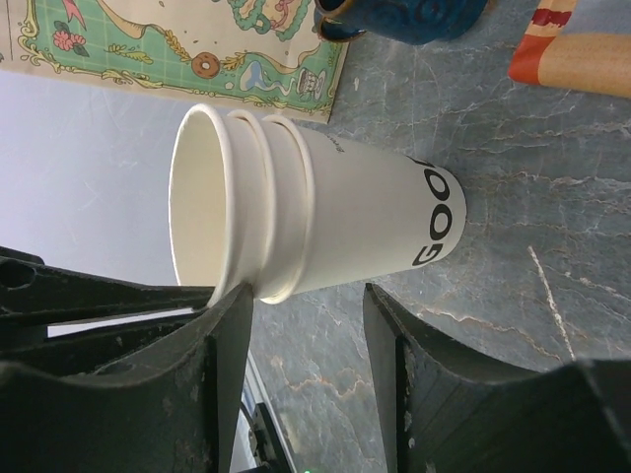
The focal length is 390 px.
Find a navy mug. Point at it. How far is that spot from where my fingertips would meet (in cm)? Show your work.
Where the fingertips would meet: pixel (308, 291), depth ~ 14.9 cm
Navy mug: pixel (412, 22), depth ~ 19.8 cm
Ahead = object depth - fingertip depth = 19.8 - 14.9 = 4.9 cm
Right of the fingertips ~ 5.3 cm
Down from the fingertips ~ -13.2 cm
Distance = sqrt(ahead**2 + right**2 + down**2) = sqrt(4.9**2 + 5.3**2 + (-13.2)**2) = 15.0 cm
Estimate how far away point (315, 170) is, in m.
0.153
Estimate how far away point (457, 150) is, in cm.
22.3
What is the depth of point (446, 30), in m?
0.209
